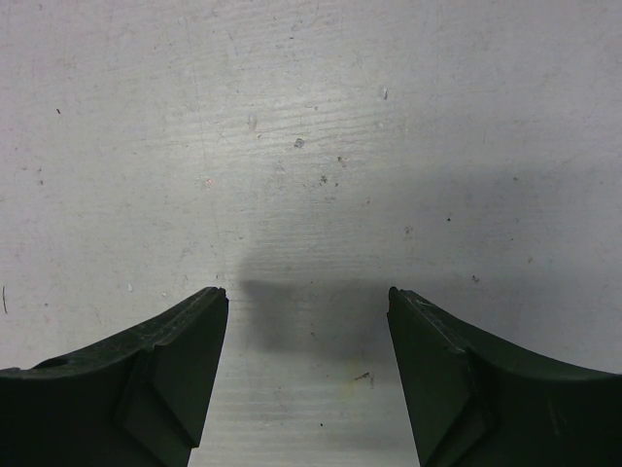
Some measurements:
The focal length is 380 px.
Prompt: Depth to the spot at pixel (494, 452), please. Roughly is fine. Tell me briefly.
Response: Depth: 65mm.

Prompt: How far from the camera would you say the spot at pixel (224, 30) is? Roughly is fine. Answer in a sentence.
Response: The camera is 153mm from the spot at pixel (224, 30).

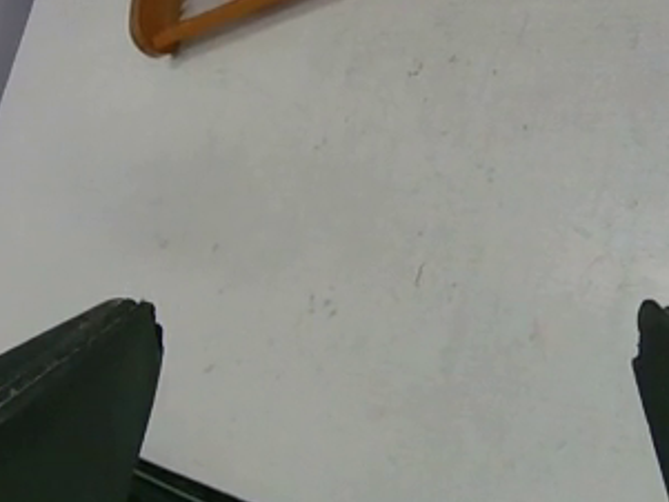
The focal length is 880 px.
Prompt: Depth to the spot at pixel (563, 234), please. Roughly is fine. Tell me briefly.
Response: Depth: 426mm.

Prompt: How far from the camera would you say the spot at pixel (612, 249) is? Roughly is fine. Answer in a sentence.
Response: The camera is 408mm from the spot at pixel (612, 249).

